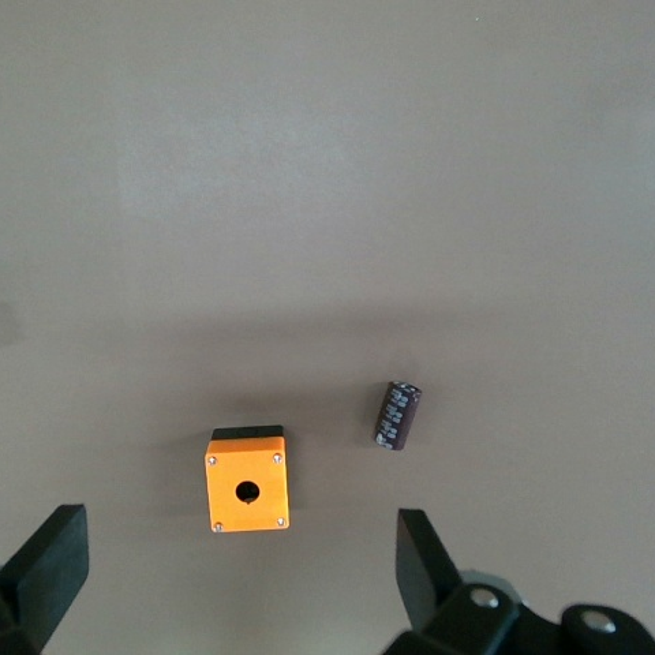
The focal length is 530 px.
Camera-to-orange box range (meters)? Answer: Its depth is about 0.474 m.
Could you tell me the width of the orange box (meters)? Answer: Maybe 0.072 m.
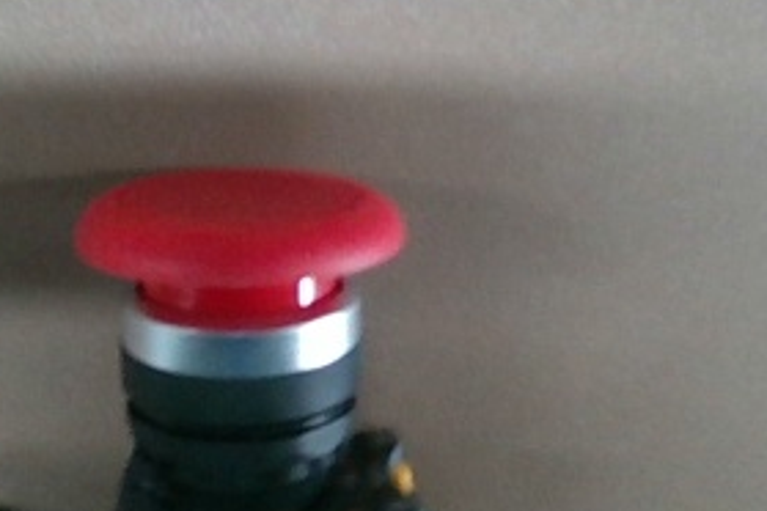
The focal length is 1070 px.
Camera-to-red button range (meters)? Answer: Its depth is about 0.121 m.
